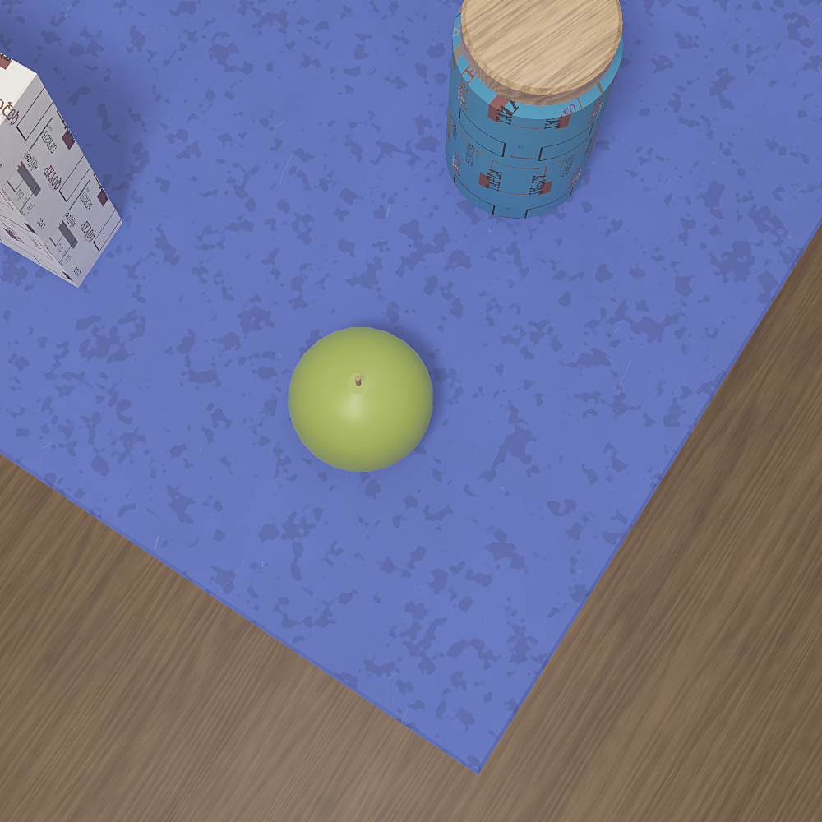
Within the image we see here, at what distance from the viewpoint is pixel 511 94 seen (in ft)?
1.909

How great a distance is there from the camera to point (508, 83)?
0.576 meters

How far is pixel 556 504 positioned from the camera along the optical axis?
2.247ft

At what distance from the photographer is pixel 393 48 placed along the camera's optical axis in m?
0.739

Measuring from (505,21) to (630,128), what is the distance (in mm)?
168

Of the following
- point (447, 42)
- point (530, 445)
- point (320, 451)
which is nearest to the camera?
point (320, 451)

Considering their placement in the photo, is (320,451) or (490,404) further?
(490,404)

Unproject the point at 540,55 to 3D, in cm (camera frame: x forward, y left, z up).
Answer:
(57.8, -5.5, 15.1)

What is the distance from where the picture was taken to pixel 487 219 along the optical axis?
0.718 meters

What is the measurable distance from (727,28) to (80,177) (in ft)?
1.174

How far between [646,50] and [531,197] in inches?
4.91

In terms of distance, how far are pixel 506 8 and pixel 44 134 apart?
0.206 meters

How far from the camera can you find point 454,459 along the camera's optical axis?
69.0 cm

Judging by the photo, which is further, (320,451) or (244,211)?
(244,211)

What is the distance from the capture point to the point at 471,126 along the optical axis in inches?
24.82

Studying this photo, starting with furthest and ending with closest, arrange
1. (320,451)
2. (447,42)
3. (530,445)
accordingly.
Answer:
1. (447,42)
2. (530,445)
3. (320,451)

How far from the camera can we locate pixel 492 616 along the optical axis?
67.3 cm

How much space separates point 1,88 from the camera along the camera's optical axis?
0.548 m

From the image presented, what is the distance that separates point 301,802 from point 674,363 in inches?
38.13

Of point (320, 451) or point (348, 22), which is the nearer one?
point (320, 451)

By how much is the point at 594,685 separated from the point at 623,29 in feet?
3.145

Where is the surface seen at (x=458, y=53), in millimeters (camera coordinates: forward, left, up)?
(598, -21, 157)

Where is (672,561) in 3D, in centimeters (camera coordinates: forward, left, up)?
(157.3, -30.3, -17.5)
